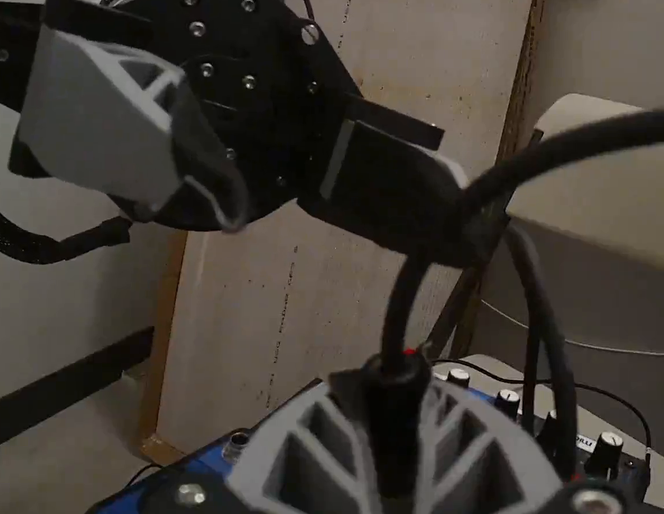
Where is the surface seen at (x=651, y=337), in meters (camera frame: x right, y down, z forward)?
(0.601, 0.157, 0.994)

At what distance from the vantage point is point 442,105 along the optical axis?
3.134 feet

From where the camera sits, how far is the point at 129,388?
57.83 inches

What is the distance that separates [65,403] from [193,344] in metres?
0.420

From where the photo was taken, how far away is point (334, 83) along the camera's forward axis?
178 millimetres

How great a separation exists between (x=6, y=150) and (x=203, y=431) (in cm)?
68.8

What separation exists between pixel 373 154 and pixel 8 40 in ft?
0.336

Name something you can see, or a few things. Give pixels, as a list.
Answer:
- aux cable (391, 437)

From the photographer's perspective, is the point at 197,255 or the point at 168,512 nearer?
the point at 168,512

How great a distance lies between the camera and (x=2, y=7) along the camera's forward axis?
0.446 ft

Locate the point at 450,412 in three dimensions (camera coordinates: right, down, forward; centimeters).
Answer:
(2.1, 2.9, 10.1)

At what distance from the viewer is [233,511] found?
2.98 inches

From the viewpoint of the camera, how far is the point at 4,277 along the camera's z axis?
1.148m

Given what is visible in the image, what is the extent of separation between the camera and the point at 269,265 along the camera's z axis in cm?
112.6

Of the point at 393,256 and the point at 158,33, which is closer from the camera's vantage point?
the point at 158,33

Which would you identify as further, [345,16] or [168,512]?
[345,16]

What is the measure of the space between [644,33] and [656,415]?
0.721 metres

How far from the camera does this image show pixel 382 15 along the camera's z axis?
99.3 centimetres
